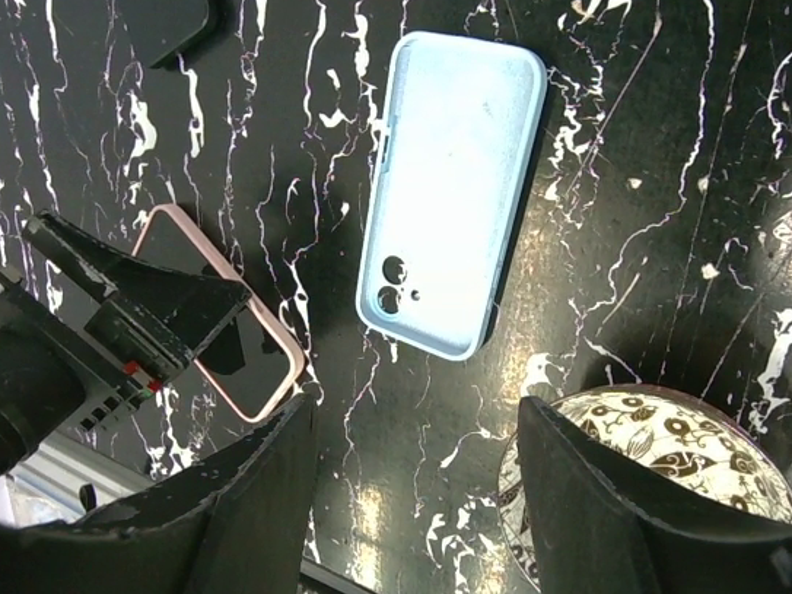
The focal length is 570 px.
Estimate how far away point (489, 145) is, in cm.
26.9
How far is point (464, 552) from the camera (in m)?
0.346
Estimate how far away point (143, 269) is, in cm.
30.2
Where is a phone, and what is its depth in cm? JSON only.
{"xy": [254, 361], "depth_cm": 37.4}
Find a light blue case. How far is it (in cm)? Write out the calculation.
Position in the image: (466, 98)
Endpoints: (414, 345), (475, 40)
Size in the image = √((475 - 414)² + (345 - 40)²) = 311 px
True size ≈ 15.2 cm
Depth = focal length · true size / size in the image = 570 · 15.2 / 311 = 27.9 cm
